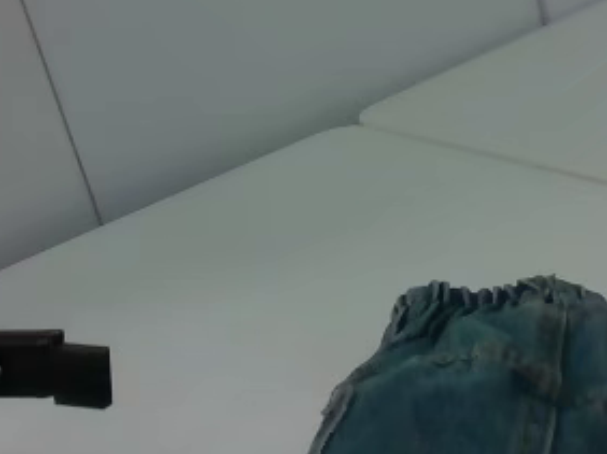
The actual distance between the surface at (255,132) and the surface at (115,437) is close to 38.4 centimeters.
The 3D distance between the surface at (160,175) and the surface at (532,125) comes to 26.9 centimeters.
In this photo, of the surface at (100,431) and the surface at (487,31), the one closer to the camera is the surface at (100,431).
